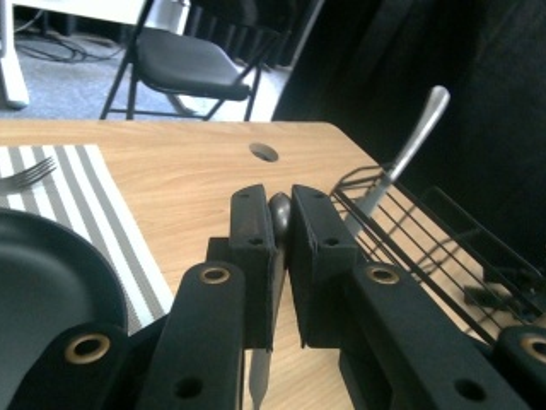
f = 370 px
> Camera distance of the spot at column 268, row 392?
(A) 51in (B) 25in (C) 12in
C
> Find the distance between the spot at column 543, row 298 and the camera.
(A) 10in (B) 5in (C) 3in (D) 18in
D
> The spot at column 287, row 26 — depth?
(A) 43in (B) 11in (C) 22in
A
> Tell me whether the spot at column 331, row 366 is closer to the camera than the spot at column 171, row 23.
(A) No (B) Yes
B
